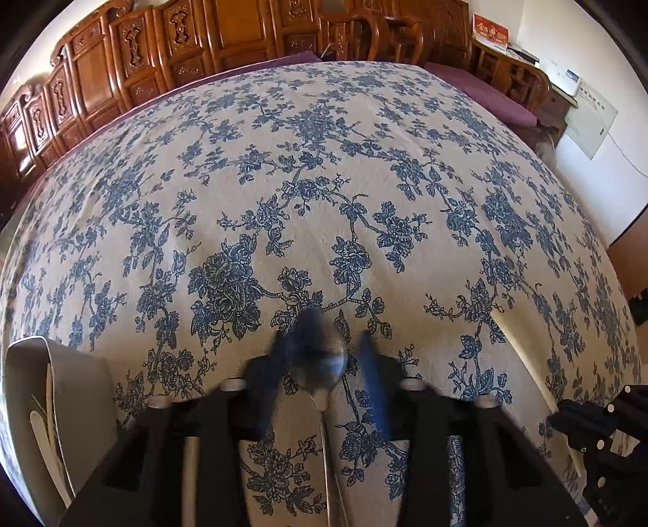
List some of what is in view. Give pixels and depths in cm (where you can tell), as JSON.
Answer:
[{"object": "metal spoon", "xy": [319, 360], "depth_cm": 11.8}, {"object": "grey utensil holder", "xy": [56, 389]}]

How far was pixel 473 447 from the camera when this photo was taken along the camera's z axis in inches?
2.01

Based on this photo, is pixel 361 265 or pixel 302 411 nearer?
pixel 302 411

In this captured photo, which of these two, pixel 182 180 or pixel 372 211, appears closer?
pixel 372 211

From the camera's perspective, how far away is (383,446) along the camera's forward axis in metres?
0.103

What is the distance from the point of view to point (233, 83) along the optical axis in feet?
1.059

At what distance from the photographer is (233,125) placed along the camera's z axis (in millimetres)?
236

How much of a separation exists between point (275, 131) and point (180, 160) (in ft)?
0.344

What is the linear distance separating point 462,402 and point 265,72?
0.528 m

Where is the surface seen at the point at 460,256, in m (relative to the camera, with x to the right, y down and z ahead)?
(0.095, -0.014, 0.154)

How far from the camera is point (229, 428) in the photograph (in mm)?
60

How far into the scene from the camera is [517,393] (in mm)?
108

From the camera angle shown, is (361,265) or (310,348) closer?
(310,348)

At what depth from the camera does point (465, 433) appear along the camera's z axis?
60 millimetres

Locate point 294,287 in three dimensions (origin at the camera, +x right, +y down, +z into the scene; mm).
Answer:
(-17, 7, 144)

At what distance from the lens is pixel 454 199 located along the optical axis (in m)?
0.179

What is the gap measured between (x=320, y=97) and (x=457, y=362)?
330mm

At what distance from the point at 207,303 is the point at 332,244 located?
0.282 ft
